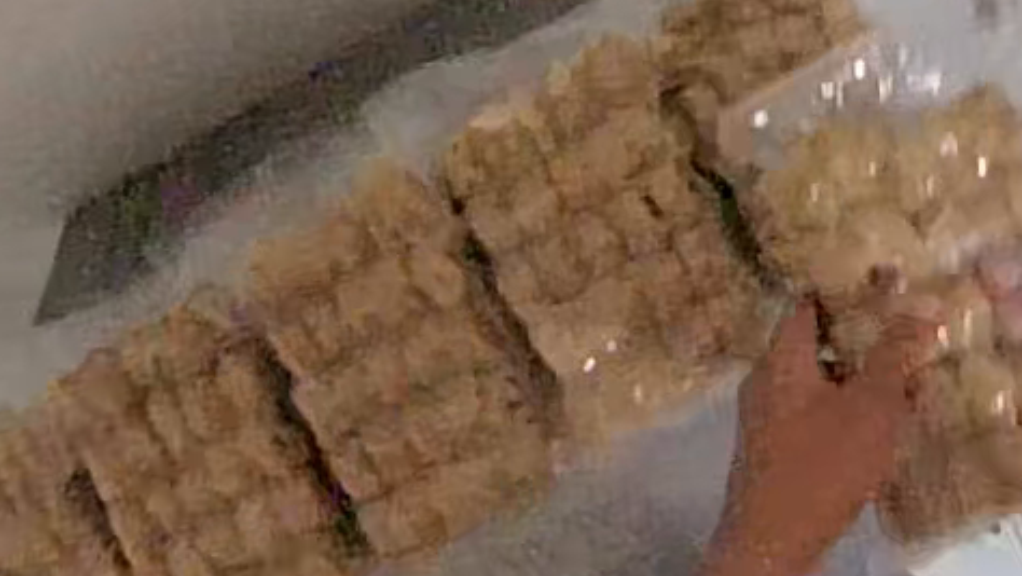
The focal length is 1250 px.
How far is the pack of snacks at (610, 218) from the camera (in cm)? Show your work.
Edge pixels: (531, 85), (684, 403)
Physical size ≈ 19.3 cm
Size in pixels = √((684 - 531)² + (403 - 85)²) = 353 px
Distance = focal length × physical size / size in pixels = 1250 × 19.3 / 353 = 68.3 cm
